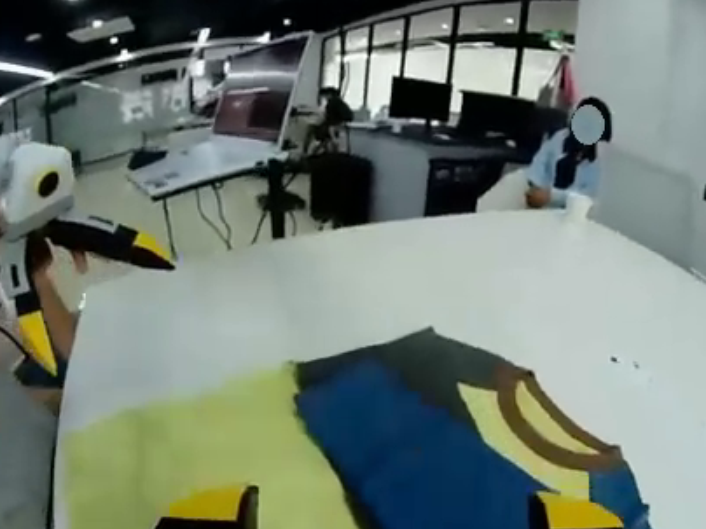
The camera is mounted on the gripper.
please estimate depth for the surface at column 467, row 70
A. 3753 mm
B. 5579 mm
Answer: A
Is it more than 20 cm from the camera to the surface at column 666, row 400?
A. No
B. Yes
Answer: B
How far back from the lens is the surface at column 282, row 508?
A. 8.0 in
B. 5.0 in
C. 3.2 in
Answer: A
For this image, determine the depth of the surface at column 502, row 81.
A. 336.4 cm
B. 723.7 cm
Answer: A
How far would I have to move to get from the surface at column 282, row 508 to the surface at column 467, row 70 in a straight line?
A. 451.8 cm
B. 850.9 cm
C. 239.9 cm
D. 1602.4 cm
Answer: A
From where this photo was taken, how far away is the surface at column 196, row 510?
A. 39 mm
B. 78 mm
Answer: B
